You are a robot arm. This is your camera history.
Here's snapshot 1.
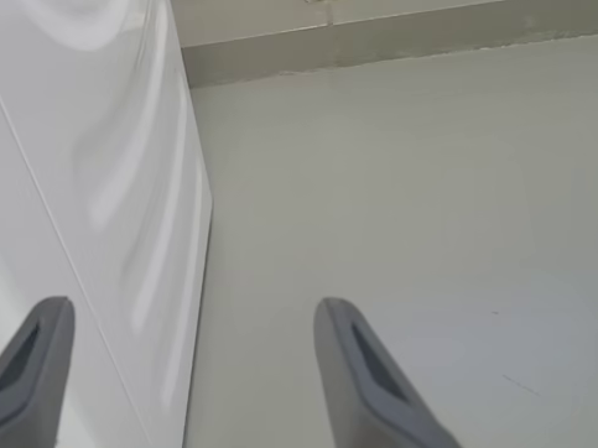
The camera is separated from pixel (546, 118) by 0.799 m.
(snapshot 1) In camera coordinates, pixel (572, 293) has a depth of 0.591 m.
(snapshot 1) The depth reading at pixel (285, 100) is 0.896 m.
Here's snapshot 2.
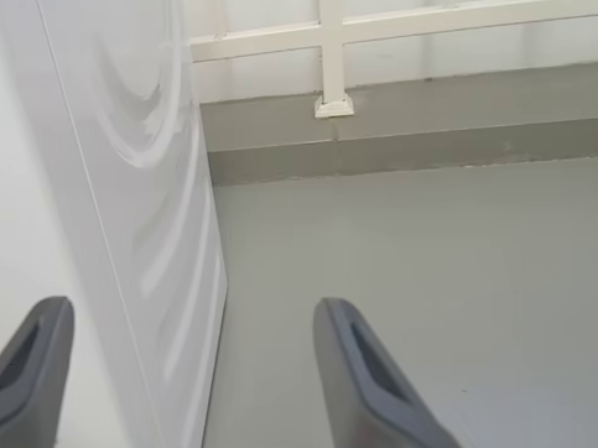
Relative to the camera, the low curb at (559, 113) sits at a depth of 1.042 m.
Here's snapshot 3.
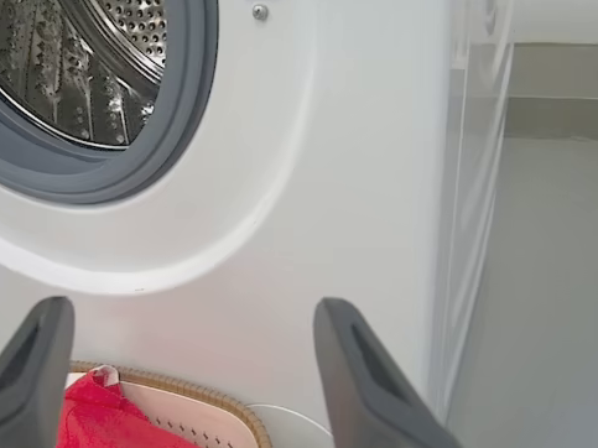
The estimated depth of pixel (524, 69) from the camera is 1.037 m.
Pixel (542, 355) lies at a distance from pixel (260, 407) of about 0.333 m.
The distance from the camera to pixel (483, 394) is 0.636 m.
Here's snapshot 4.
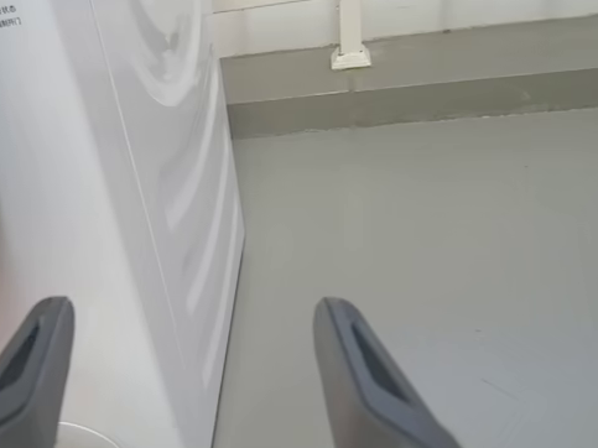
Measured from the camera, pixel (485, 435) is 0.588 m away.
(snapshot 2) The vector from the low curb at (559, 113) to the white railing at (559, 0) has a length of 0.177 m.
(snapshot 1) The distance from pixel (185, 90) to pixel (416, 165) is 0.308 m.
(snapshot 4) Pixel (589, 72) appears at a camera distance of 1.026 m.
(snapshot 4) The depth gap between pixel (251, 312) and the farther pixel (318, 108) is 0.305 m.
